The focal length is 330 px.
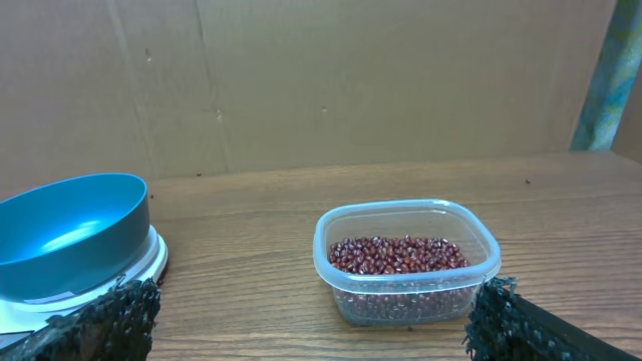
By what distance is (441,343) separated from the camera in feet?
0.907

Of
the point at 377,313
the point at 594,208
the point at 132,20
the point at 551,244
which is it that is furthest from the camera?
the point at 132,20

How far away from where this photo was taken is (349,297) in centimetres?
27.0

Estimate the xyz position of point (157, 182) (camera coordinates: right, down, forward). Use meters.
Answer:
(-0.309, 0.006, 0.626)

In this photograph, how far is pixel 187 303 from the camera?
0.339 metres

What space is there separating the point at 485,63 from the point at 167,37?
0.533m

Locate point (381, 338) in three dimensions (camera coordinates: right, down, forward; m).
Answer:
(0.056, 0.141, 0.286)

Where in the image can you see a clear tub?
[407, 266]

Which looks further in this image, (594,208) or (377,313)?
(594,208)

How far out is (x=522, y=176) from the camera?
0.537 metres

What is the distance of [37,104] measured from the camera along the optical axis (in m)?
0.580

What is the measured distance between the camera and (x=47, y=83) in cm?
56.4

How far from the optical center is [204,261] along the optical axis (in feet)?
1.306

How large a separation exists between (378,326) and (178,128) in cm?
49.3

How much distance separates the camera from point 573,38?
1.745ft

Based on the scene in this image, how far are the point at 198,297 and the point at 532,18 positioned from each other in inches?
24.89

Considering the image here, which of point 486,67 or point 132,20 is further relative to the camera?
point 486,67

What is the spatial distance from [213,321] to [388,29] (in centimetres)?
48.5
